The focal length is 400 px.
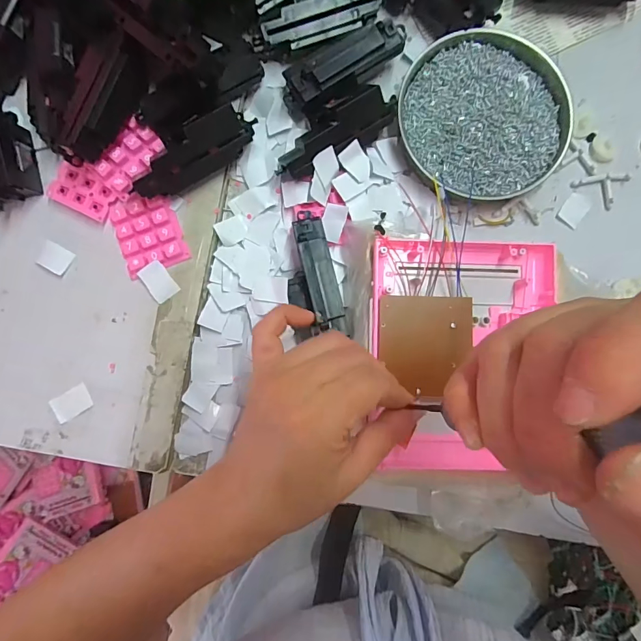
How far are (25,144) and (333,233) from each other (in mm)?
249

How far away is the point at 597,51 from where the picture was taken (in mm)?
348

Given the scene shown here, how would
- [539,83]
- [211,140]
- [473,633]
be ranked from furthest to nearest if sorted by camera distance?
[539,83], [211,140], [473,633]

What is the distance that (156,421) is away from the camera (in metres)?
0.309

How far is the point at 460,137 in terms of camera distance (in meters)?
0.328

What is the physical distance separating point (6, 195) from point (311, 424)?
11.39 inches

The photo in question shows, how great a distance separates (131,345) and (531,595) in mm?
412

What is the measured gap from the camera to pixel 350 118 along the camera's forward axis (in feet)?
1.020

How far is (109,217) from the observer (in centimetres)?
31.6

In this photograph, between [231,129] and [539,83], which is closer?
[231,129]

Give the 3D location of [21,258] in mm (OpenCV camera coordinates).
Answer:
(-237, -49, 320)

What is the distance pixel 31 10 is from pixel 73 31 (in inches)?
1.27

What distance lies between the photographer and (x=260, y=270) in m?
0.320

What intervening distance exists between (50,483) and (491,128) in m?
0.995

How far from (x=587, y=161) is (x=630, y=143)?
1.76 inches

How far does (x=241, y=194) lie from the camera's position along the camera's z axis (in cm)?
33.1

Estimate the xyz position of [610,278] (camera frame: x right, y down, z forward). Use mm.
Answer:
(241, -35, 334)

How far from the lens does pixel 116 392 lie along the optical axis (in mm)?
310

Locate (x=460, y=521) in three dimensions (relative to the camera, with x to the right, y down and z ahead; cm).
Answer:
(10.0, 14.4, 28.8)

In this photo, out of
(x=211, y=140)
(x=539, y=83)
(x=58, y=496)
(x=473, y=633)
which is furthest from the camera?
(x=58, y=496)

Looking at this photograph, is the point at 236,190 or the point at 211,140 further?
the point at 236,190

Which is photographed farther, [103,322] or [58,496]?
[58,496]

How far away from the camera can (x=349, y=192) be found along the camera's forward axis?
0.321 meters
